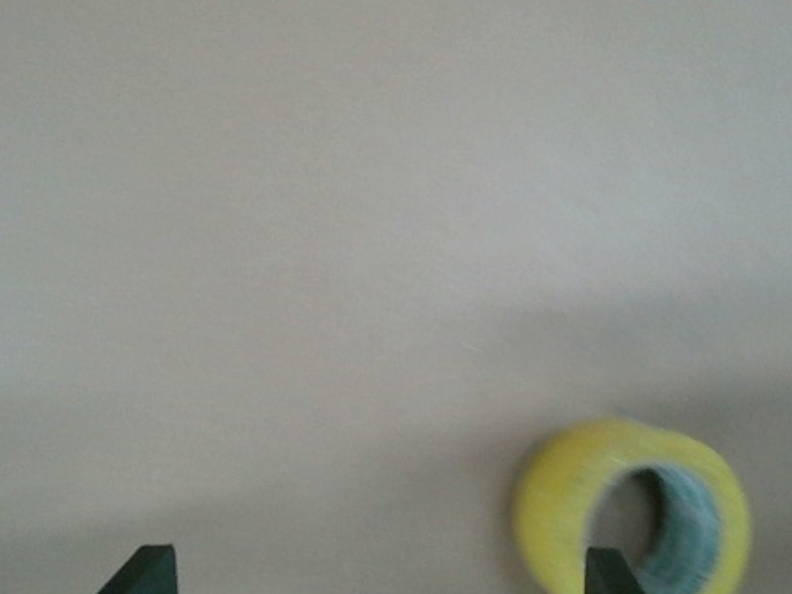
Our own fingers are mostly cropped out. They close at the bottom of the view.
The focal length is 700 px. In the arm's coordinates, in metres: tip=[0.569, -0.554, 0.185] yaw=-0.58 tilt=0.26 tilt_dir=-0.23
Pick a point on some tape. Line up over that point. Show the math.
Tape: at (690, 573)
Spot straight below the gripper: (315, 452)
Gap right in the picture ≈ 0.183 m
Gap up in the picture ≈ -0.066 m
Picture right, in the arm's axes = (cos(yaw), sin(yaw)) = (cos(-0.58), sin(-0.58)) = (0.836, -0.548)
Picture up, in the arm's axes = (-sin(yaw), cos(yaw)) = (0.548, 0.836)
Move = gap right * picture right + gap up * picture up = 0.183 * (0.836, -0.548) + (-0.066) * (0.548, 0.836) = (0.117, -0.155) m
New position = tip + move = (0.569, -0.554) + (0.117, -0.155) = (0.686, -0.709) m
Length of the move = sqrt(0.117^2 + (-0.155)^2) = 0.194 m
Lined up before moving (within 0.02 m)? 0.194 >= 0.02, so no
